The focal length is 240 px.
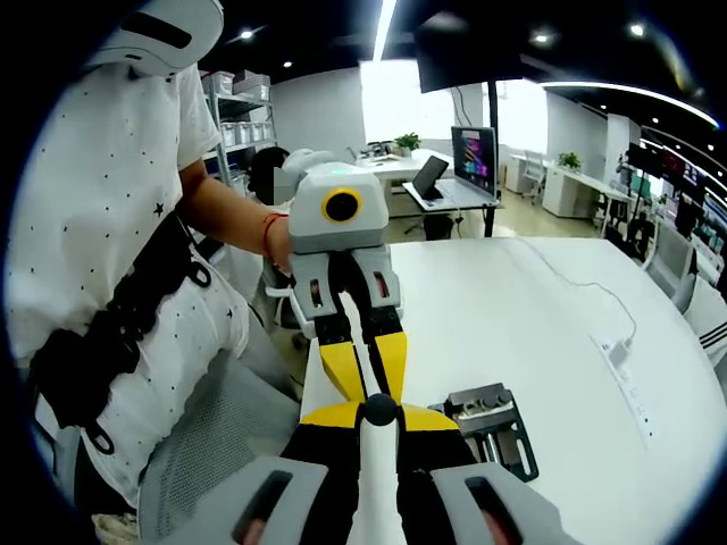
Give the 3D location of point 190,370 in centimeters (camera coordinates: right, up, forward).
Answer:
(-17.7, -8.0, 17.3)

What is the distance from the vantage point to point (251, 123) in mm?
1801

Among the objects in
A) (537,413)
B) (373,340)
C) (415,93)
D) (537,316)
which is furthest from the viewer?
(415,93)

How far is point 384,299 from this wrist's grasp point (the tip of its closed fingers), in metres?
0.07

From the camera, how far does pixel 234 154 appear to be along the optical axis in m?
1.86

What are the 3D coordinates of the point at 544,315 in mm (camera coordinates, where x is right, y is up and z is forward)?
(362, -58, 416)

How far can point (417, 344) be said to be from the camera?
40.3cm

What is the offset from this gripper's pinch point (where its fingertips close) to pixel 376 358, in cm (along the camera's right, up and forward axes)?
(-0.2, 1.5, 2.9)

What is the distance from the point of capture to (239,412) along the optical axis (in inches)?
9.60

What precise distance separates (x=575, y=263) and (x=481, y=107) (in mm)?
4128

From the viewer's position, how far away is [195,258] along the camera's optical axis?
0.22 metres

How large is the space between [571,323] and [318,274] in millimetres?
516

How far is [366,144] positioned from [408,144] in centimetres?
132.4

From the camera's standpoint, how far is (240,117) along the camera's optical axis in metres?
2.15

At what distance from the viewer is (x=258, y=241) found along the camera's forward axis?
0.27 meters

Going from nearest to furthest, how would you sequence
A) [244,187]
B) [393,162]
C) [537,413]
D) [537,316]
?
[537,413] → [537,316] → [244,187] → [393,162]

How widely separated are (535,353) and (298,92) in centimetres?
481.0

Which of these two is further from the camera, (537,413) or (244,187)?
(244,187)

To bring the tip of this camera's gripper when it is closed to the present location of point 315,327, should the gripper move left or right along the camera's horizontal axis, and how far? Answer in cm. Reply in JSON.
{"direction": "left", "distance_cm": 4.3}

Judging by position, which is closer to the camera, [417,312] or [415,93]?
[417,312]

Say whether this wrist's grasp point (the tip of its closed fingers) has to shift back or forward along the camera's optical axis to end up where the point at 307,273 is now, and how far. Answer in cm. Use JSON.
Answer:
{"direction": "forward", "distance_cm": 5.2}

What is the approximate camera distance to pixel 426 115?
3.29m

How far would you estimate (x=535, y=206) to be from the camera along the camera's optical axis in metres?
3.02

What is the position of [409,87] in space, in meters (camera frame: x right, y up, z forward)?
(0.607, 3.402, 3.022)

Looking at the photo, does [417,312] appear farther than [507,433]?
Yes

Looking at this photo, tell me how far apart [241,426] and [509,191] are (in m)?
4.69

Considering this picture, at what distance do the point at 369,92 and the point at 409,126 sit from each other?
94.1cm
